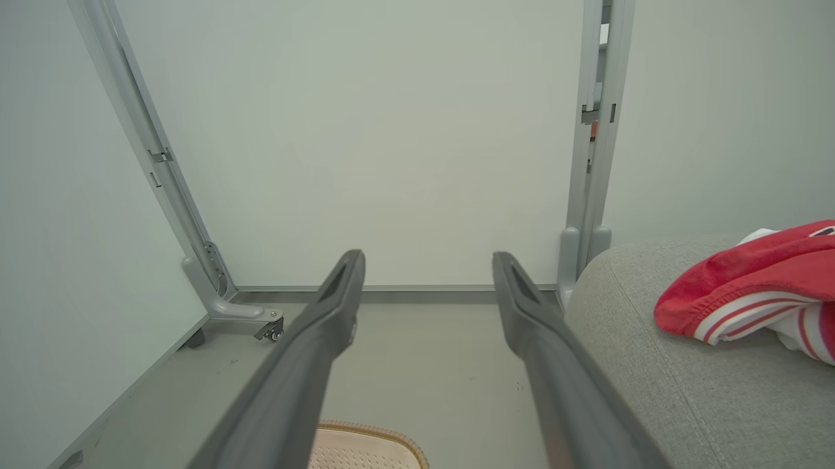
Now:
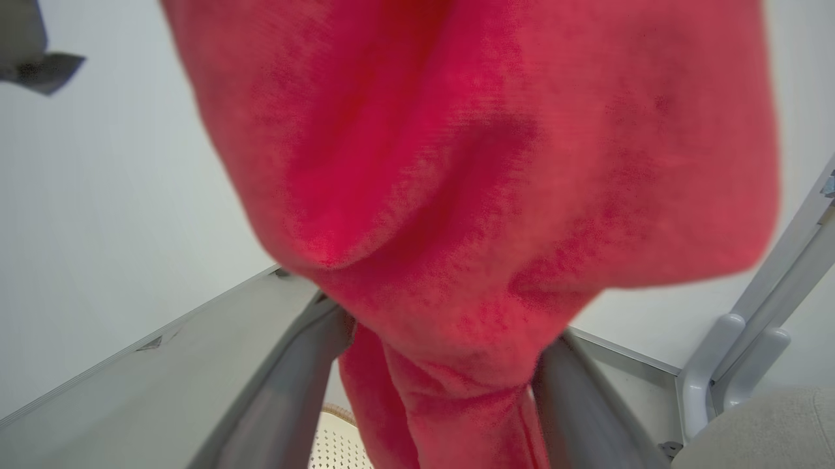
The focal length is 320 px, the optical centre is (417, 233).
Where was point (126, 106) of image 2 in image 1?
out of view
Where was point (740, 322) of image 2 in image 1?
[575, 231]
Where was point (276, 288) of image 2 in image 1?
[192, 360]
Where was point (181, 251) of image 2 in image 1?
[71, 353]
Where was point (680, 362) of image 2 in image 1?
[553, 279]
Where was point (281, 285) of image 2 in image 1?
[197, 356]
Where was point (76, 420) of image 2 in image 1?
out of view
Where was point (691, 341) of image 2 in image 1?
[552, 259]
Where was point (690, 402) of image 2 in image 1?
[568, 304]
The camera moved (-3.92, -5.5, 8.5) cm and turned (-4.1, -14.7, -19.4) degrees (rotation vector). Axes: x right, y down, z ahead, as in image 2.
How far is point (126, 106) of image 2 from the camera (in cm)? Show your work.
In image 1: out of view, so can't triangulate
Estimated depth: about 46.2 cm
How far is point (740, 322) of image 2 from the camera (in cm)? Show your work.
In image 1: (575, 231)
Lens distortion: too large to triangulate
Estimated depth: about 51.4 cm
